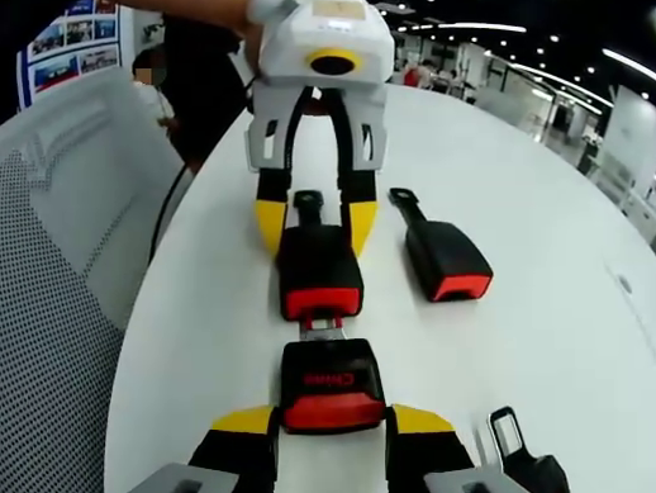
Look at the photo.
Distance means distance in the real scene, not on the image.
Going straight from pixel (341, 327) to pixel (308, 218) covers 11.5 centimeters.
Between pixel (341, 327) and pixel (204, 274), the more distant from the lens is pixel (204, 274).
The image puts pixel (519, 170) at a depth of 44.0 centimeters.
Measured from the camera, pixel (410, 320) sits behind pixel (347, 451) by 6.4 centimeters.
